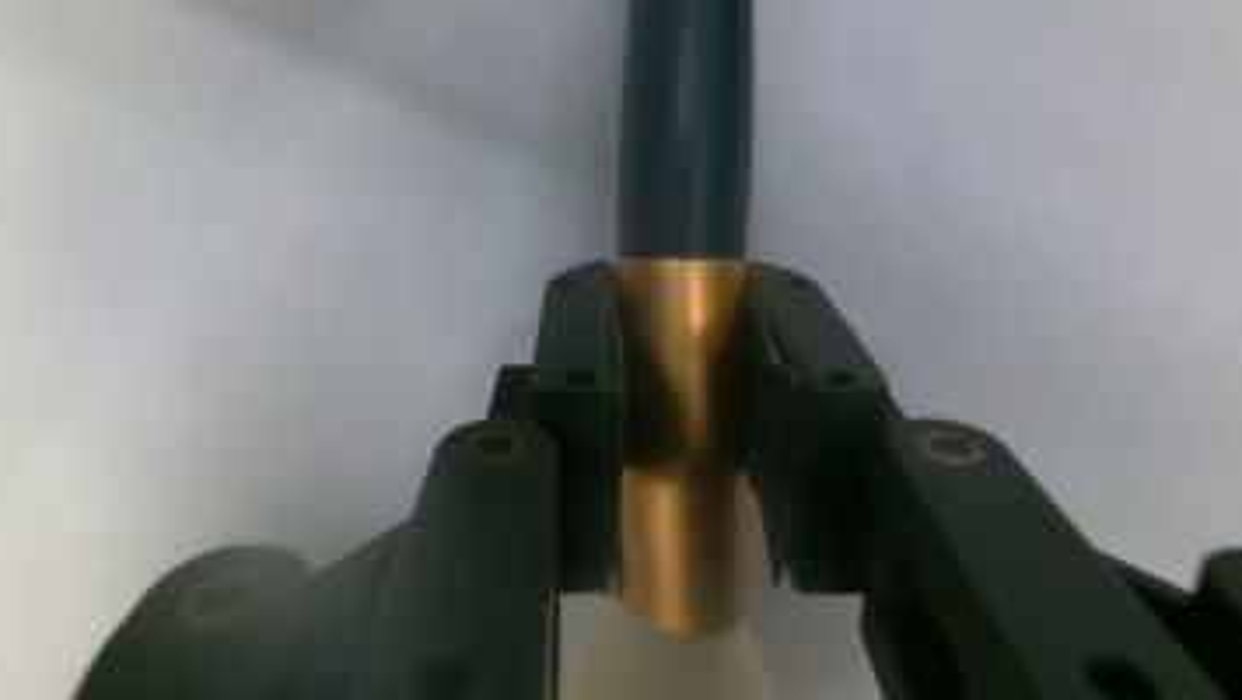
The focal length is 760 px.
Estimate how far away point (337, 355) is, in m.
0.113
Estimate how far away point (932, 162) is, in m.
0.107
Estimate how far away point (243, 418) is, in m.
0.115
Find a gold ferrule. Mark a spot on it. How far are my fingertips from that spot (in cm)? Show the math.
Where the fingertips would meet: at (667, 323), depth ≈ 11.2 cm
Gold ferrule: at (683, 526), depth ≈ 8.2 cm
Ahead = object depth − fingertip depth = 8.2 − 11.2 = -3.0 cm
Right of the fingertips ≈ -0.1 cm
Down from the fingertips ≈ 2.0 cm
Straight-line distance = √(ahead² + right² + down²) = √((-3.0)² + (-0.1)² + 2.0²) = 3.6 cm
